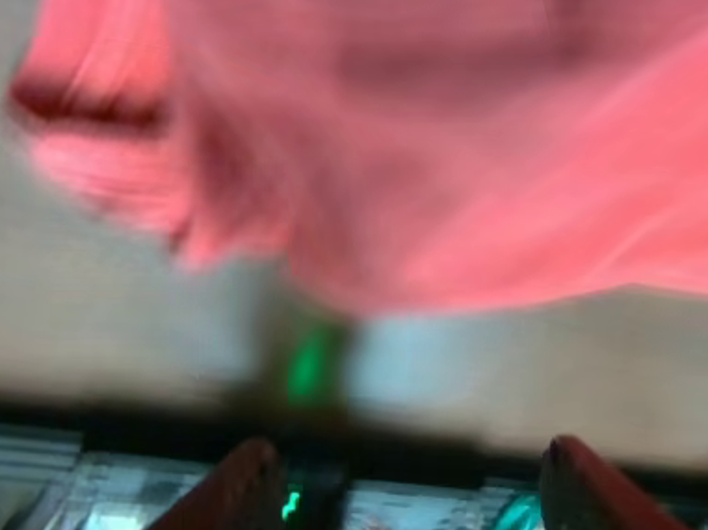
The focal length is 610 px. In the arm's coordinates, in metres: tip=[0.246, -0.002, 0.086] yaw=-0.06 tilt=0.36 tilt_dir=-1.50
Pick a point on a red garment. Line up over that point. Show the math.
Red garment: pixel (495, 112)
Spot straight below the gripper: (393, 107)
Gap right in the image ≈ 0.028 m
Gap up in the image ≈ -0.001 m
Image right, in the arm's axes = (cos(yaw), sin(yaw)) = (cos(-0.06), sin(-0.06)) = (0.998, -0.060)
Image up, in the arm's axes = (-sin(yaw), cos(yaw)) = (0.060, 0.998)
Move = gap right · image right + gap up · image up = 0.028 · (0.998, -0.060) + (-0.001) · (0.060, 0.998) = (0.028, -0.003) m
New position = tip + move = (0.246, -0.002) + (0.028, -0.003) = (0.274, -0.005) m
Distance to move = √(0.028² + (-0.003)²) = 0.028 m
Already lined up (within 0.02 m)? 0.028 ≥ 0.02, so no
